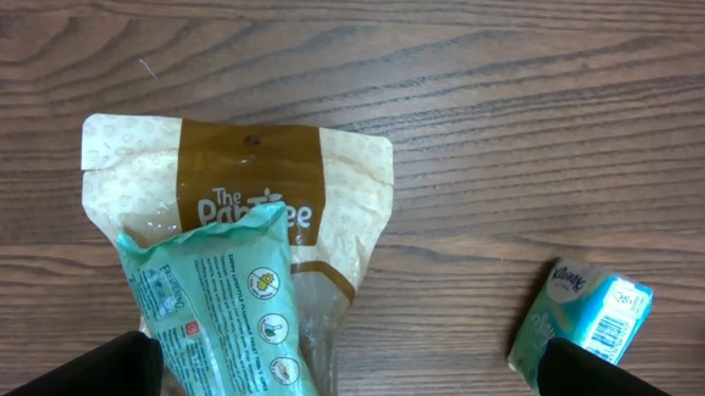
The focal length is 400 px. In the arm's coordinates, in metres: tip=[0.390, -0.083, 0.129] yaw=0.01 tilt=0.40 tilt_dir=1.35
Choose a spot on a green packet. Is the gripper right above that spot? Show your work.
Green packet: pixel (207, 277)
Spot straight below the gripper: (324, 269)
Error right in the image ≈ -0.049 m
Error up in the image ≈ 0.003 m
Image right, in the arm's axes = (cos(yaw), sin(yaw)) = (cos(0.01), sin(0.01)) = (1.000, 0.010)
Image up, in the arm's axes = (-sin(yaw), cos(yaw)) = (-0.010, 1.000)
Move = error right × image right + error up × image up = -0.049 × (1.000, 0.010) + 0.003 × (-0.010, 1.000) = (-0.049, 0.003) m
Goal = tip + move = (0.390, -0.083) + (-0.049, 0.003) = (0.341, -0.080) m
Distance to move = √((-0.049)² + 0.003²) = 0.049 m
Lined up (within 0.02 m)? 0.049 ≥ 0.02, so no
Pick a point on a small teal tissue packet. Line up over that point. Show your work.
Small teal tissue packet: pixel (590, 307)
Spot straight below the gripper: (324, 269)
Error right in the image ≈ 0.131 m
Error up in the image ≈ -0.017 m
Image right, in the arm's axes = (cos(yaw), sin(yaw)) = (cos(0.01), sin(0.01)) = (1.000, 0.010)
Image up, in the arm's axes = (-sin(yaw), cos(yaw)) = (-0.010, 1.000)
Move = error right × image right + error up × image up = 0.131 × (1.000, 0.010) + (-0.017) × (-0.010, 1.000) = (0.131, -0.016) m
Goal = tip + move = (0.390, -0.083) + (0.131, -0.016) = (0.521, -0.099) m
Distance to move = √(0.131² + (-0.016)²) = 0.132 m
Lined up already (within 0.02 m)? 0.132 ≥ 0.02, so no
